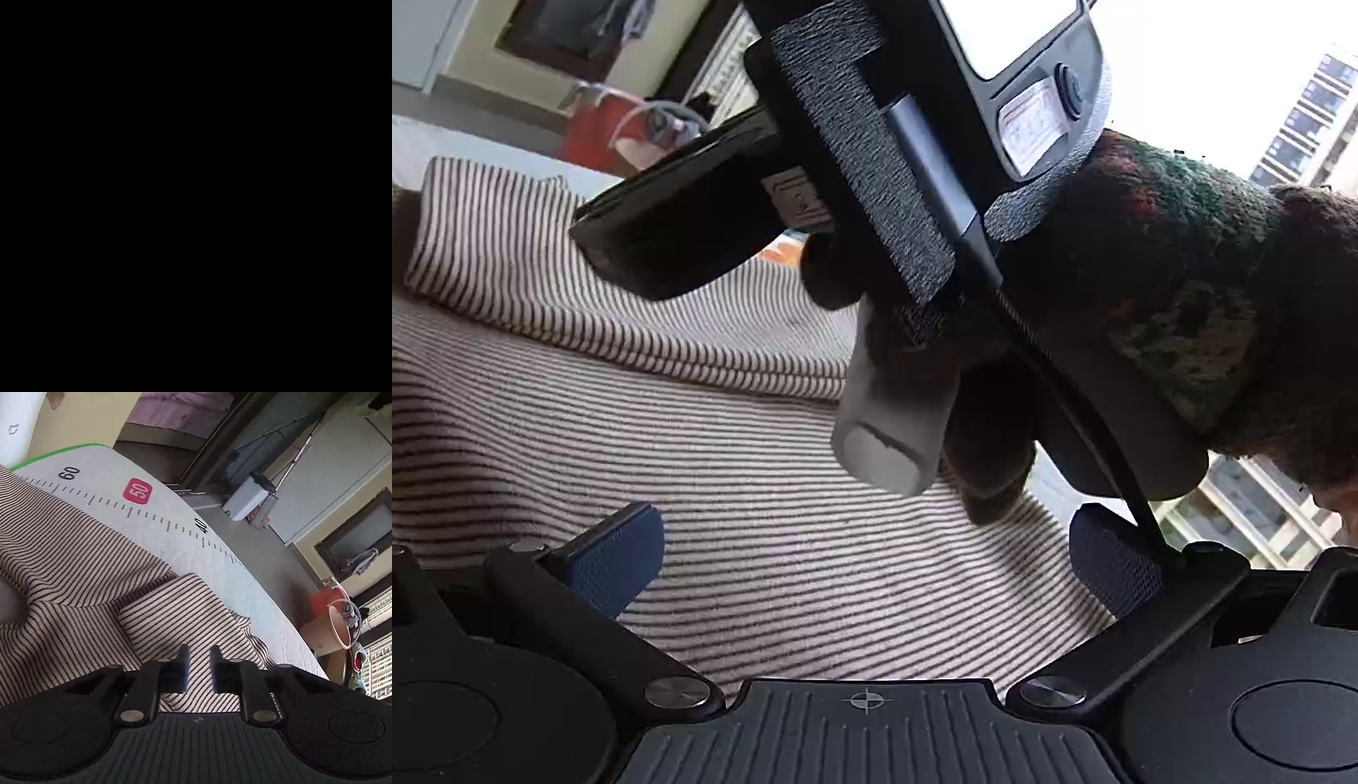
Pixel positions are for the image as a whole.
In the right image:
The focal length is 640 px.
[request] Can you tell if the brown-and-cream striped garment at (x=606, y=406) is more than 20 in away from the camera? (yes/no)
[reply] No.
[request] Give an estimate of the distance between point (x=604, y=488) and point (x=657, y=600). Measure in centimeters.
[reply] 4.4
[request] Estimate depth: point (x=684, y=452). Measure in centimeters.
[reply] 23.8
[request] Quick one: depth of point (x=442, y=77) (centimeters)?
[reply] 155.3
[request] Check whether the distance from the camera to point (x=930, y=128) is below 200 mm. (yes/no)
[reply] Yes.
